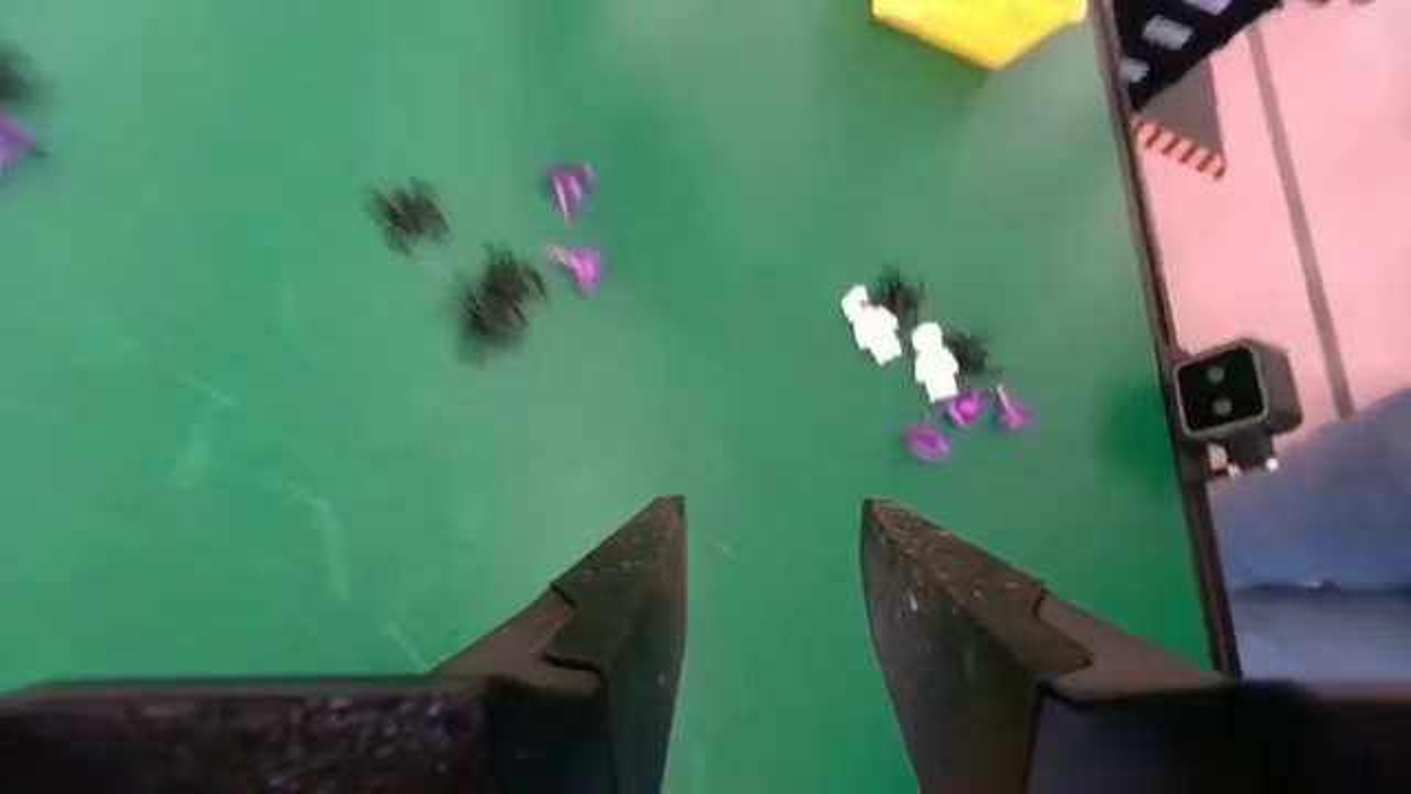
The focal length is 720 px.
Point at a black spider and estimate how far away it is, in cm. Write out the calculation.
Pixel: (404, 208)
Opposite edges: (383, 225), (437, 206)
Apparent span = sqrt((437 - 383)^2 + (225 - 206)^2) = 57 px
Real span ≈ 2.2 cm
Distance from the camera = focal length * real span / apparent span = 720 * 2.2 / 57 = 27.8 cm
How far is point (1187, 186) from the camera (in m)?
2.009
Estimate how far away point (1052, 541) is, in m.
0.338
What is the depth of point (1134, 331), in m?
0.404
